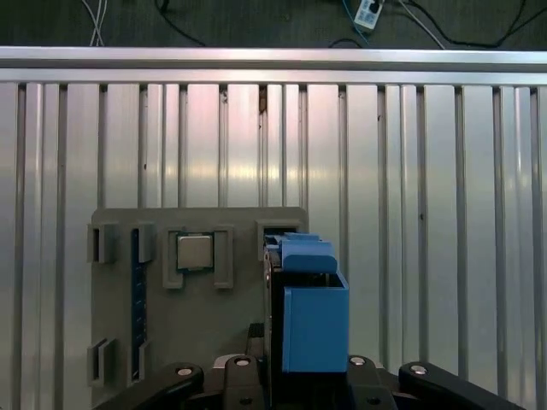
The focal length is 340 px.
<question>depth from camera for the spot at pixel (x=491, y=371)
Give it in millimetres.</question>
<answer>335 millimetres</answer>
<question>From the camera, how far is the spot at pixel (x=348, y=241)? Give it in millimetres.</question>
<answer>337 millimetres</answer>
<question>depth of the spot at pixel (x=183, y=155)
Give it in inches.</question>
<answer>13.3 inches</answer>
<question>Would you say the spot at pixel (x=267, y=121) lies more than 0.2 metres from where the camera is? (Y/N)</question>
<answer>Y</answer>
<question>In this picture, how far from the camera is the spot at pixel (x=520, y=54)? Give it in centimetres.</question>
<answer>34.4 centimetres</answer>
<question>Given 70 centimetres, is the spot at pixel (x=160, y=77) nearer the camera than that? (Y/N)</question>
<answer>Y</answer>
